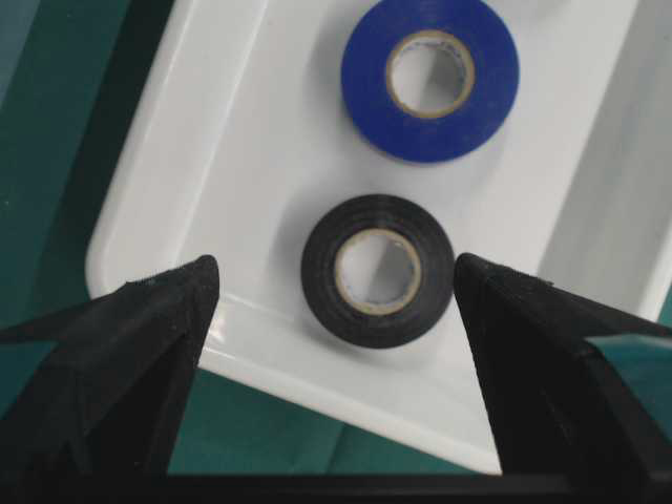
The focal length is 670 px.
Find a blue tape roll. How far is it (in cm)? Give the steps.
Location: (412, 137)
Edges: (341, 81), (518, 81)
Span in the image = 518 − 341 = 177 px
Actual span ≈ 7.4 cm
Depth = focal length × actual span ÷ span in the image = 670 × 7.4 ÷ 177 = 28.0 cm
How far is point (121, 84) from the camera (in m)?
0.309
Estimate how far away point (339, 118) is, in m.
0.305
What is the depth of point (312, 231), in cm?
28.8
